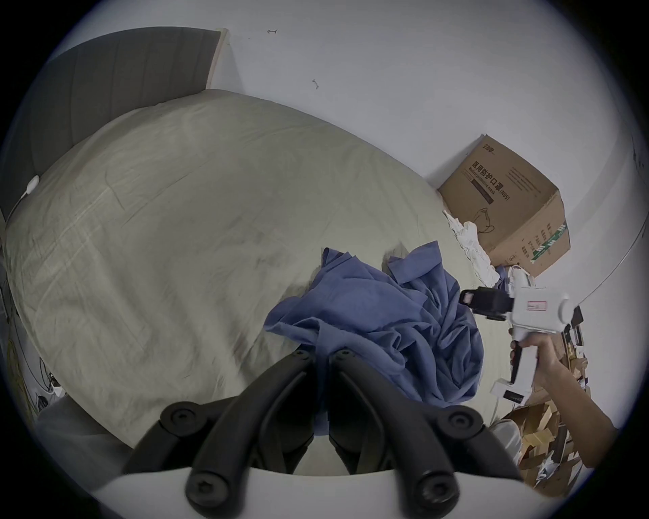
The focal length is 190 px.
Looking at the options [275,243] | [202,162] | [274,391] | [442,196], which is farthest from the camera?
[442,196]

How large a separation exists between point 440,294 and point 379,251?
0.137 metres

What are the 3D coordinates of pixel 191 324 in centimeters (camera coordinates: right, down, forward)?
(-13.3, 6.4, 15.6)

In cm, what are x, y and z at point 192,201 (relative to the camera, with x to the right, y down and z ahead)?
(-19.6, -8.7, 23.3)

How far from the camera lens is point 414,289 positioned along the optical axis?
0.303 m

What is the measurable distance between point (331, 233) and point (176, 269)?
0.236 metres

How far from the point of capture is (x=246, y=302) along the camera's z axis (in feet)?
0.644

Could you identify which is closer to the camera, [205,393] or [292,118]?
[205,393]

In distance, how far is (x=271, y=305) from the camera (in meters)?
0.208

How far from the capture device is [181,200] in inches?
8.84

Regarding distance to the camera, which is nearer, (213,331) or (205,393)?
(205,393)

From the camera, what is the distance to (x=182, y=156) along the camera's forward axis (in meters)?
0.273

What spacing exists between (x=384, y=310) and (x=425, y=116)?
1064mm

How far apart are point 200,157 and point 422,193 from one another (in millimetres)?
826

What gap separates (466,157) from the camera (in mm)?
830

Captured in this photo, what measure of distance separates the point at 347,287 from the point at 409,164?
1.055m

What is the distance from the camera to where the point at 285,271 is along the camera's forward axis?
0.791 feet

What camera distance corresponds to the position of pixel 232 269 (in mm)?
210

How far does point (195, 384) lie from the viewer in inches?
4.97

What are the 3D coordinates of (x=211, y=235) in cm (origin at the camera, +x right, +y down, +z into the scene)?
(-14.6, -3.2, 22.0)

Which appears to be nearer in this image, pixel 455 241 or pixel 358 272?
pixel 358 272

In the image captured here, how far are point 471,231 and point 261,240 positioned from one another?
0.818 m

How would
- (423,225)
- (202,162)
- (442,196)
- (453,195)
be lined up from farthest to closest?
(442,196), (453,195), (423,225), (202,162)
